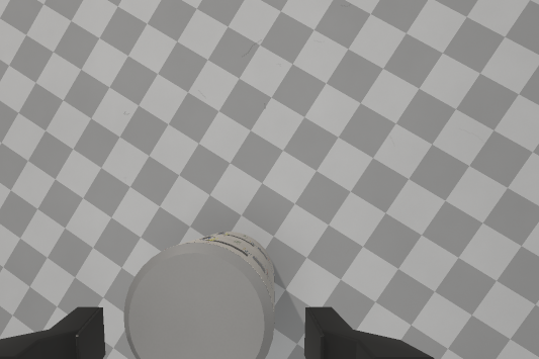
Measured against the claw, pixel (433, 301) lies right.
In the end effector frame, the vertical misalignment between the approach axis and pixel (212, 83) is 127 mm up.
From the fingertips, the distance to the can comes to 8 mm.
